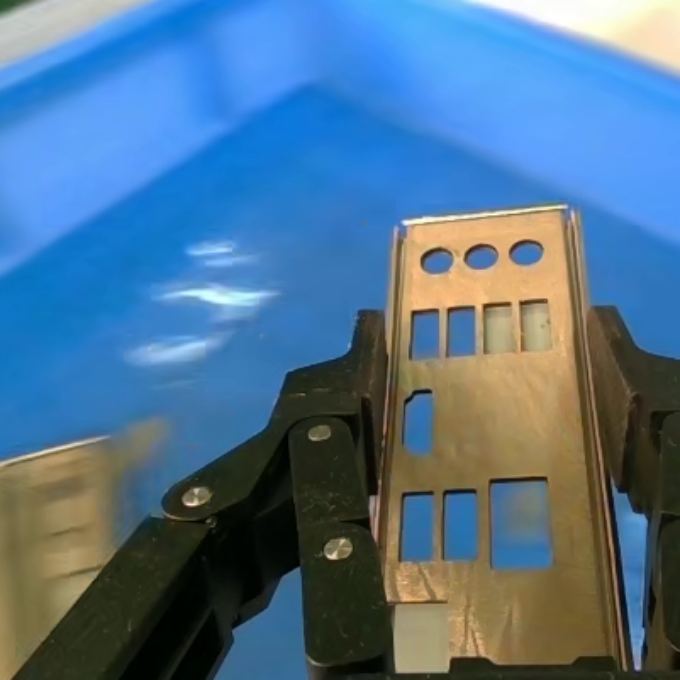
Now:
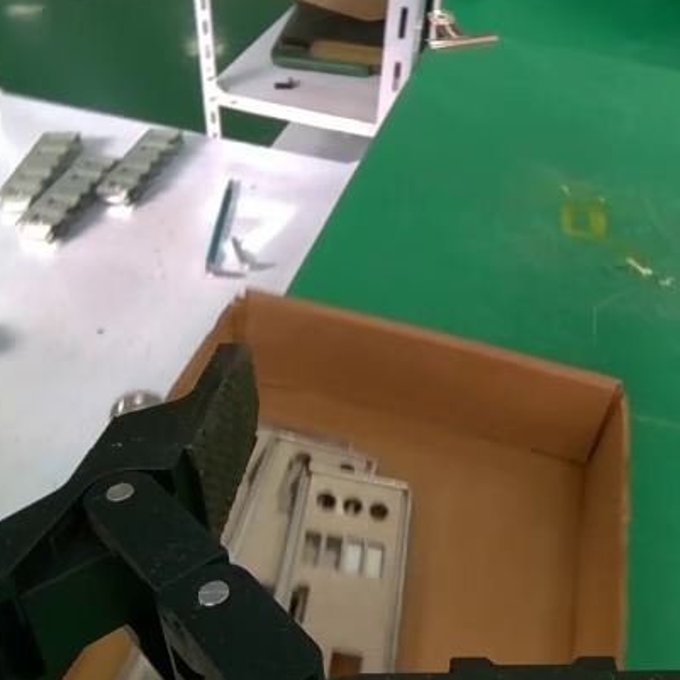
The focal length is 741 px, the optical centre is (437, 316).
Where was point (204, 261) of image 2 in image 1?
hidden
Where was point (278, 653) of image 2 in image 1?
on the gripper
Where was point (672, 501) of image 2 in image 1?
out of view
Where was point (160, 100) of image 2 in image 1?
hidden
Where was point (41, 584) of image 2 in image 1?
on the gripper
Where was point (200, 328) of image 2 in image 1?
out of view
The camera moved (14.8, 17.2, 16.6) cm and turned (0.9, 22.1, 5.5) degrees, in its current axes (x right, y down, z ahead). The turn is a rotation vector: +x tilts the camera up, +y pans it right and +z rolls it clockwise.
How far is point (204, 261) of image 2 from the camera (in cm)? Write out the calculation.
Same point in image 1: hidden, so can't triangulate
Depth by eye ≈ 60.2 cm
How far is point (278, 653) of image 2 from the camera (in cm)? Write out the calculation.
Same point in image 1: it moves with the camera, so can't triangulate
Depth by eye ≈ 7.9 cm
